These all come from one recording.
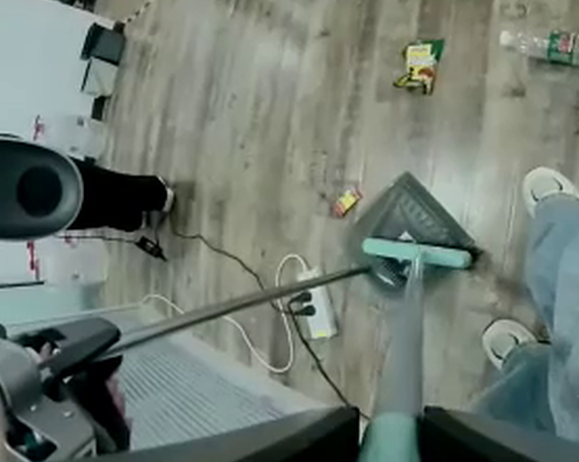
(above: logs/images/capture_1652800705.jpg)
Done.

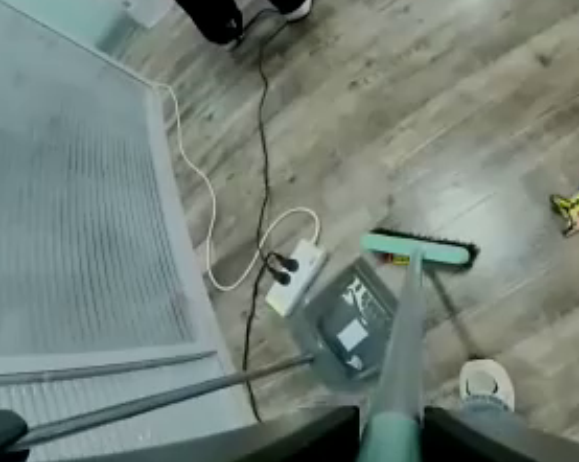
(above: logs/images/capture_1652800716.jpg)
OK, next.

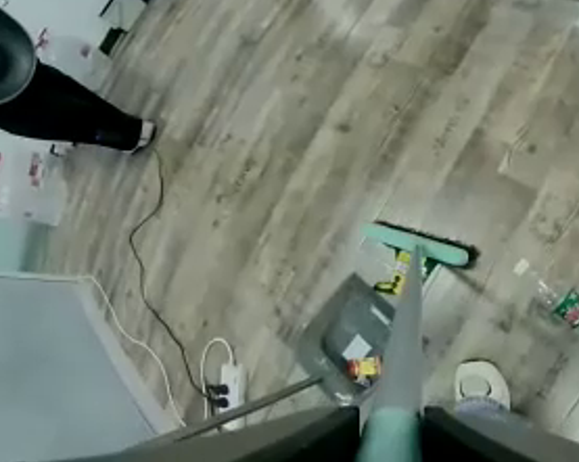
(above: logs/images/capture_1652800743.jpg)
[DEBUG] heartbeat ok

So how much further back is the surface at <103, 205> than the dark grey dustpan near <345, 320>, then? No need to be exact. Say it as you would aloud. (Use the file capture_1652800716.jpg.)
twenty-five centimetres

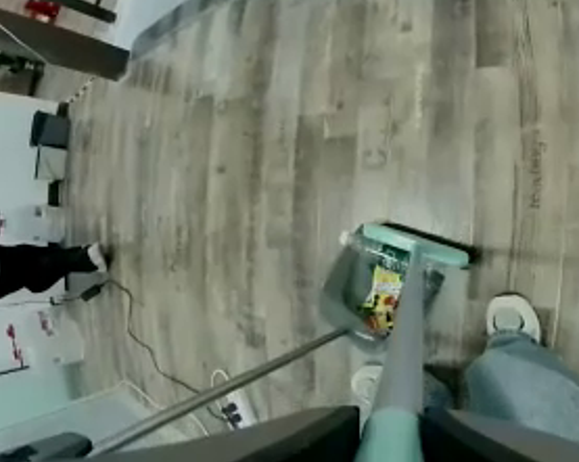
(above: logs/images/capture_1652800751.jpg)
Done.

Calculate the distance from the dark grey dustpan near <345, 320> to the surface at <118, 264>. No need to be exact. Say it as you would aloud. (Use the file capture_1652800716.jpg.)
sixty-nine centimetres

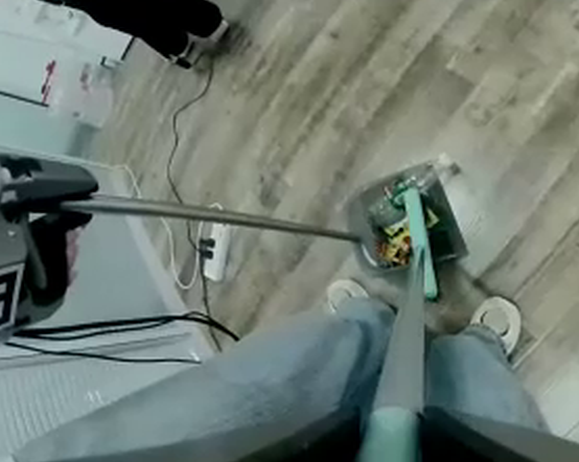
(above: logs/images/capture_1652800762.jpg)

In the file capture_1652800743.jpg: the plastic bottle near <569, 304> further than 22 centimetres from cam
yes

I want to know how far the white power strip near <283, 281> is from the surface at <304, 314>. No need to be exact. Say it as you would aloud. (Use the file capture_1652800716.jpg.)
eleven centimetres

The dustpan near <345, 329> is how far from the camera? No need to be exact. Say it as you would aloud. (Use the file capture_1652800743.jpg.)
eighty centimetres

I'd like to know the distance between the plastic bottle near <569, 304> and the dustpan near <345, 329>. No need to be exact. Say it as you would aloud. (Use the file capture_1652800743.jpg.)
fifty-four centimetres

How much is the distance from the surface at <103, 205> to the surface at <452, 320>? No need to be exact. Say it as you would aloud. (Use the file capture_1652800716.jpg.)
one hundred ten centimetres

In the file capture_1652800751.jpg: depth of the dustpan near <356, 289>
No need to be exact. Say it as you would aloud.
eighty-three centimetres

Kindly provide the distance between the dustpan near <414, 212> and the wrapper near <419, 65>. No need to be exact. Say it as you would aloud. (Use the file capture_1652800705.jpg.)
forty centimetres

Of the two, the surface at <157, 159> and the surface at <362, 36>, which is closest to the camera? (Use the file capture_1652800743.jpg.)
the surface at <362, 36>

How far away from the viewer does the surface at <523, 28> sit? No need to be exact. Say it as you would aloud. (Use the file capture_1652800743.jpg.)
sixty-four centimetres

